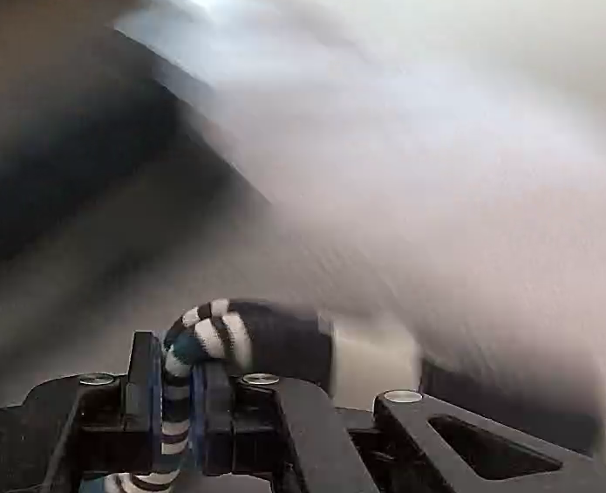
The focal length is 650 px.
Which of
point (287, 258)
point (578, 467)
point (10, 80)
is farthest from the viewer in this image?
point (287, 258)

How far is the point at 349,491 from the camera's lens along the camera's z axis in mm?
69

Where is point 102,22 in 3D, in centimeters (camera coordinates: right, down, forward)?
(-8.4, -9.5, 25.6)

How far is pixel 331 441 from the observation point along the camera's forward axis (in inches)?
3.17

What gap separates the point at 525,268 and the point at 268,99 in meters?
0.198

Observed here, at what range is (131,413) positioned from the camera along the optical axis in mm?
93

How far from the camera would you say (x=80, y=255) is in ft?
0.926

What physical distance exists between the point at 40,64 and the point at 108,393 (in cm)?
18.5

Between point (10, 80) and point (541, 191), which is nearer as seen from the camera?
point (10, 80)

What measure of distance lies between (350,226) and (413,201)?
4.2cm

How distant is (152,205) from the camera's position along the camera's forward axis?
12.14 inches

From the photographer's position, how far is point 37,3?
229 millimetres

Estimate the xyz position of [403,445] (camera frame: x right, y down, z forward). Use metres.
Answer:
(0.014, 0.026, 0.083)

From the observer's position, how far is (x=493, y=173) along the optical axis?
377 mm

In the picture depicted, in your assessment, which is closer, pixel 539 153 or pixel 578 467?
pixel 578 467

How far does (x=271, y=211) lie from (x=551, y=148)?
19.1 cm

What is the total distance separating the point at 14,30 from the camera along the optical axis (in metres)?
0.224
